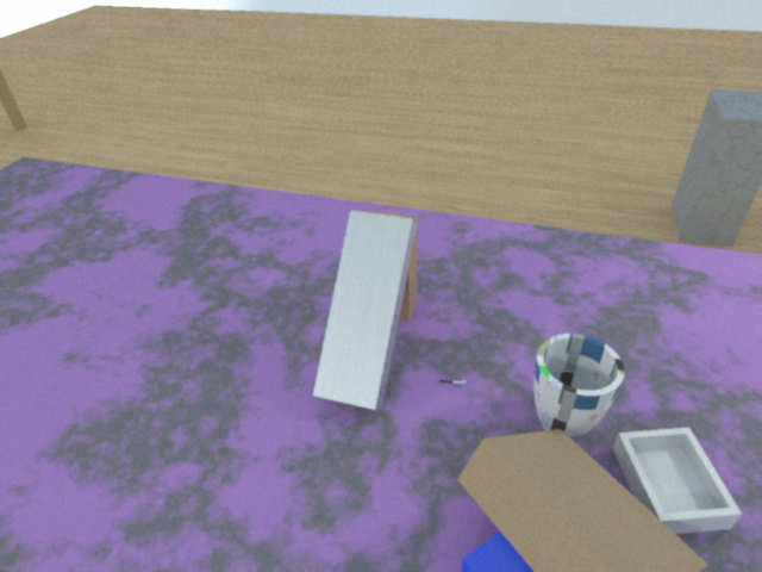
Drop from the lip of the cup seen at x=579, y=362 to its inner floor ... 0.067 metres
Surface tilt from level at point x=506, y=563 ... 0 degrees
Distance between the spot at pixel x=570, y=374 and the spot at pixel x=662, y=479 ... 0.104 metres
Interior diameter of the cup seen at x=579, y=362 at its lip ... 0.056 metres
